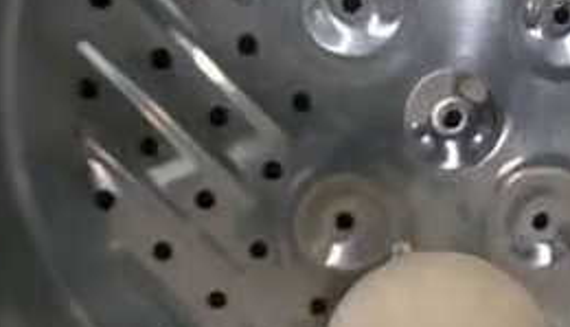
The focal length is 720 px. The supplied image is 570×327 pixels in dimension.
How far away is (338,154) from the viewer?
0.24 m

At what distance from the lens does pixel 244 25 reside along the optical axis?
236 mm

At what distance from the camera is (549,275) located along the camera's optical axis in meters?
0.25

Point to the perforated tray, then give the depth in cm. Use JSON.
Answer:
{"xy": [443, 126], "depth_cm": 24.1}

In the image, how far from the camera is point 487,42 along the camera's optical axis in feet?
0.77

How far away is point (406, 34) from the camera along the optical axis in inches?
9.27

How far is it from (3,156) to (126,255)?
4.8 centimetres

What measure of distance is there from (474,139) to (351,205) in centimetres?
4.8

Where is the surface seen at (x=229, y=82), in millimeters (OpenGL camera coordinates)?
(-16, 25, -240)

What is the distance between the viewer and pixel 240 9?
23.5cm

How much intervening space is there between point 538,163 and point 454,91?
3.9 cm

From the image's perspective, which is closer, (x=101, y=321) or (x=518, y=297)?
(x=518, y=297)

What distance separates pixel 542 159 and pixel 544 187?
0.034ft

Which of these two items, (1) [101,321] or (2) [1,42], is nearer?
(2) [1,42]

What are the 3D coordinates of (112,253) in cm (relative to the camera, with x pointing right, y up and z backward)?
(-5.5, -3.0, -25.0)

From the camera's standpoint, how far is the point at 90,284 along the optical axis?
0.819 feet

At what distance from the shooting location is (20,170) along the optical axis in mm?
235
